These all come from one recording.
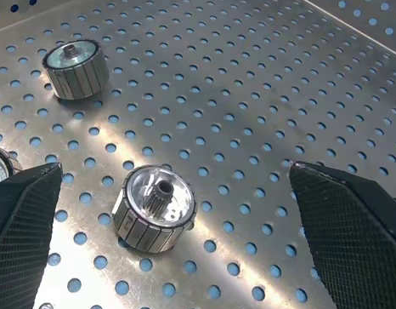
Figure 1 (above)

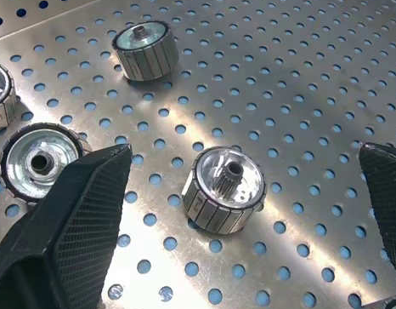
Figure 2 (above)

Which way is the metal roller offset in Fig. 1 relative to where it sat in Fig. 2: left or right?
left

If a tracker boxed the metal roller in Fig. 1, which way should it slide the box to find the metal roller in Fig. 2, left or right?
right

